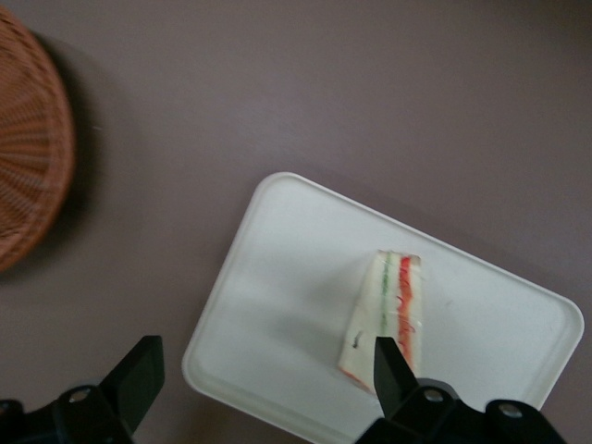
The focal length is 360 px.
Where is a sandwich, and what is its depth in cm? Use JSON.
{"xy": [388, 310], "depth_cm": 37.5}
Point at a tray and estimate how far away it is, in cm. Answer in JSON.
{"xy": [278, 314], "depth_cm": 39.4}
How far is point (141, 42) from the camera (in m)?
0.375
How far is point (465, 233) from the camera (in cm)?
38.0
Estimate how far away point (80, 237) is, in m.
0.396
